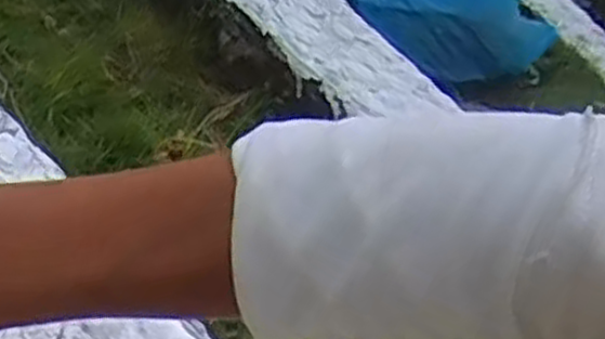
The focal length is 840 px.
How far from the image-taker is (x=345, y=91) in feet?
2.368

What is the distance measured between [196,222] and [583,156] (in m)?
0.114

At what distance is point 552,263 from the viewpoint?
0.231 m

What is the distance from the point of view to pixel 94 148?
572 millimetres

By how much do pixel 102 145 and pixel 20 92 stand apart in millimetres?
66

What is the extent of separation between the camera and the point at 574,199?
233 millimetres

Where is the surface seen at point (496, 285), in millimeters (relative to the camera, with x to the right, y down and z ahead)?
(54, 33, 239)

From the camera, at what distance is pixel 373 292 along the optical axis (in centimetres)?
24.8

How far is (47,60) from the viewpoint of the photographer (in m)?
0.612

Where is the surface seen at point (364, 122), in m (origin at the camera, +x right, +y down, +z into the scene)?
(0.019, -0.015, 0.264)

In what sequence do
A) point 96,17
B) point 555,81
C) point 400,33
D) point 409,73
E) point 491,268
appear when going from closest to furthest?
point 491,268 < point 96,17 < point 409,73 < point 400,33 < point 555,81

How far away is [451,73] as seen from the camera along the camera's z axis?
104.6 centimetres

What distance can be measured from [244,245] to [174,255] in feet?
0.073

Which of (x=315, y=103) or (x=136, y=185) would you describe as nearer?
(x=136, y=185)

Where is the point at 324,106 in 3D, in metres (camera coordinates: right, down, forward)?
(0.019, -0.054, 0.723)

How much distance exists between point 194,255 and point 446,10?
0.812 m

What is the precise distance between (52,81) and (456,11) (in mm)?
582

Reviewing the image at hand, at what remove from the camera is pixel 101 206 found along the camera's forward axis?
0.846 ft

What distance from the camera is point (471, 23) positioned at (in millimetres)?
1029

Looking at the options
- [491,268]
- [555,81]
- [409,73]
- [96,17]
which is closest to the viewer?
[491,268]

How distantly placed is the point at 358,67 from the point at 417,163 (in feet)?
1.700

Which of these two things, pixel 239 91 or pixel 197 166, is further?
pixel 239 91
